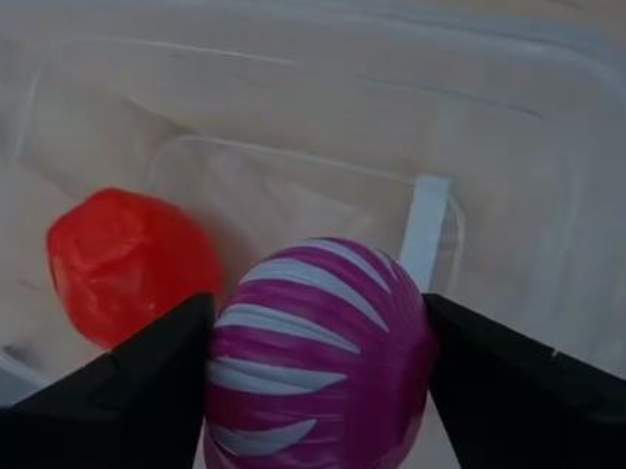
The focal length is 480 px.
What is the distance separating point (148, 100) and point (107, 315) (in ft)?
0.338

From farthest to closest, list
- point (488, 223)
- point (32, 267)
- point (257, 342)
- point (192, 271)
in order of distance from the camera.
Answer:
point (32, 267)
point (488, 223)
point (192, 271)
point (257, 342)

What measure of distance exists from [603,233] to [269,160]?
0.410 feet

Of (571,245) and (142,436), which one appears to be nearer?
(142,436)

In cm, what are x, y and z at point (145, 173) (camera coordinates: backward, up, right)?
(-20.2, 2.7, -7.3)

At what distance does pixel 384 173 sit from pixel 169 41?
4.36 inches

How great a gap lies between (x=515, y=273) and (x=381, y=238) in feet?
0.161

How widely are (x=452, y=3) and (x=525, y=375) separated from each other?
0.542 feet

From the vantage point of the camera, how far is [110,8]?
20.9cm

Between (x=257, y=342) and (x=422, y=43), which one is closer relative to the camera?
(x=257, y=342)

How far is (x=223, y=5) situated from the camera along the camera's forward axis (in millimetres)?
201

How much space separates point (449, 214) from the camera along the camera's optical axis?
0.181 metres

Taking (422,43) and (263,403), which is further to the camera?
(422,43)

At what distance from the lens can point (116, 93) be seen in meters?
0.207

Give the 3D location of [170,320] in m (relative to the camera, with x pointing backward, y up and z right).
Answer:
(-0.088, -0.016, -0.027)

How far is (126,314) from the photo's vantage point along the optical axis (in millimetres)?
146

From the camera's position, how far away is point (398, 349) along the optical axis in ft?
0.290

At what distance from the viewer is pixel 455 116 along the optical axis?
18.3 cm

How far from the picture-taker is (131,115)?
0.672 feet

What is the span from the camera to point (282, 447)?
8.2 cm

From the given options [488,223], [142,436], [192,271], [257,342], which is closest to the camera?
[142,436]

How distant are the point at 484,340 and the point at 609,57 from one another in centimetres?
14.8

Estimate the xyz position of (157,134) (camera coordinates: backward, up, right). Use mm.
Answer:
(-202, 44, -68)
